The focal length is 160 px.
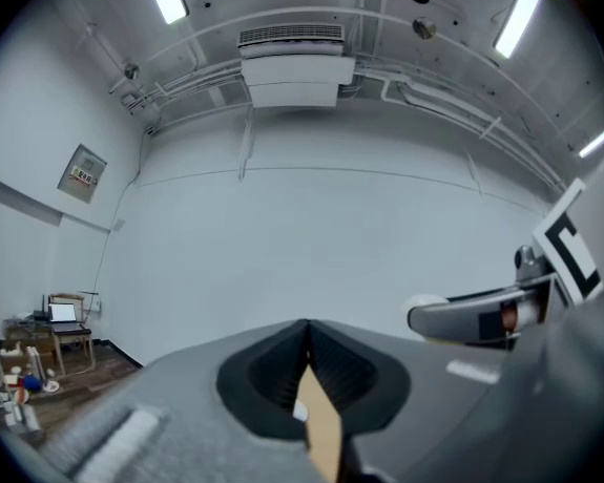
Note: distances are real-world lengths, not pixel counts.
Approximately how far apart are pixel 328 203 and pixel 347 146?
65.3 cm

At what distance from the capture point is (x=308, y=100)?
117.1 centimetres

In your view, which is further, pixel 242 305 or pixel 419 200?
pixel 419 200

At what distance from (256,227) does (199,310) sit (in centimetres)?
76.4

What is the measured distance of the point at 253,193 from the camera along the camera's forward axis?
3.964 ft

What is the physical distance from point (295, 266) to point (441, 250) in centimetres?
117.5

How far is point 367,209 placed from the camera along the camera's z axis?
3.759 ft

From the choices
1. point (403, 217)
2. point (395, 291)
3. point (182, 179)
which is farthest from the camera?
point (182, 179)

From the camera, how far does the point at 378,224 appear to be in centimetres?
111.5

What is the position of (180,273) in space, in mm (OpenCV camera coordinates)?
(-970, 255, 1062)

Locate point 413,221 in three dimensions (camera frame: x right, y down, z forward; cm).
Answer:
(88.4, -16.5, 111.4)

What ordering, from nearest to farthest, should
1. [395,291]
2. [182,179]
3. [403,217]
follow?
[395,291], [403,217], [182,179]

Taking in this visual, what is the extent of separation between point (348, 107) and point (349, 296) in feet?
6.48

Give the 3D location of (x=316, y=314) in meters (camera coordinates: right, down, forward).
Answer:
(0.097, 0.475, 0.974)

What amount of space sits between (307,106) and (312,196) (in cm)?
123.8

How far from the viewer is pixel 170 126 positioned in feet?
4.61

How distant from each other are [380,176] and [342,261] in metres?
0.81

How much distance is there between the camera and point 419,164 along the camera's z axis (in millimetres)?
1258

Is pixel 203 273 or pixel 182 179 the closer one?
pixel 203 273

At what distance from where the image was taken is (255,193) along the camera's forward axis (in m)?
1.21

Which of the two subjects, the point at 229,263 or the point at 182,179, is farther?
the point at 182,179

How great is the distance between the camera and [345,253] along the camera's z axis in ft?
3.50

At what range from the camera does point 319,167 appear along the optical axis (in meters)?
1.25
